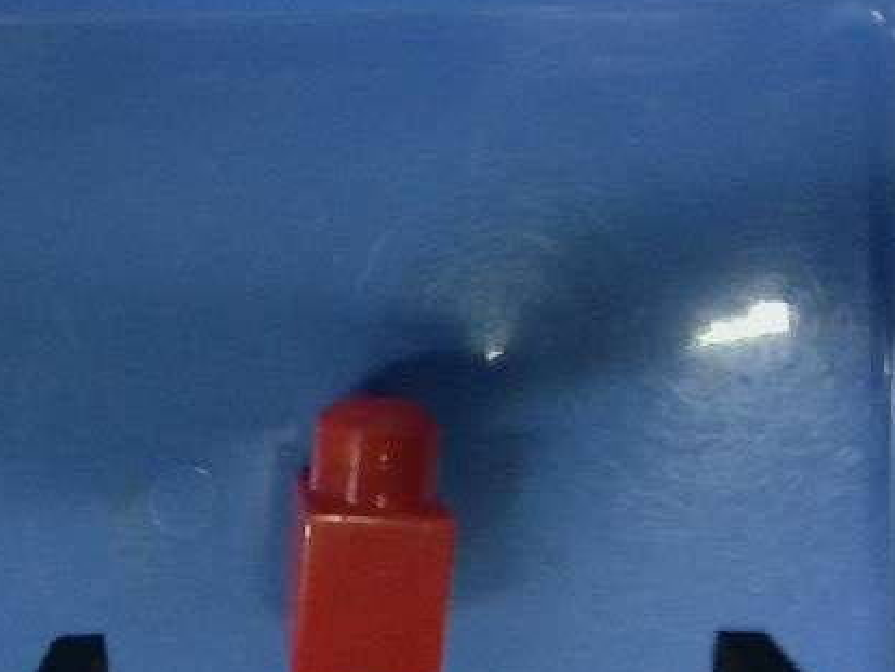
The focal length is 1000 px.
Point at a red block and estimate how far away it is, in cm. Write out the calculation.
Pixel: (372, 528)
Edge pixels: (295, 538), (452, 550)
Apparent span = √((452 − 295)² + (550 − 538)²) = 157 px
True span ≈ 3.3 cm
Distance from the camera = focal length × true span ÷ apparent span = 1000 × 3.3 ÷ 157 = 21.0 cm
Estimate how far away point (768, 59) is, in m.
0.236
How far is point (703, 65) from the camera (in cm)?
23.4
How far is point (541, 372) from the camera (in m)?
0.238
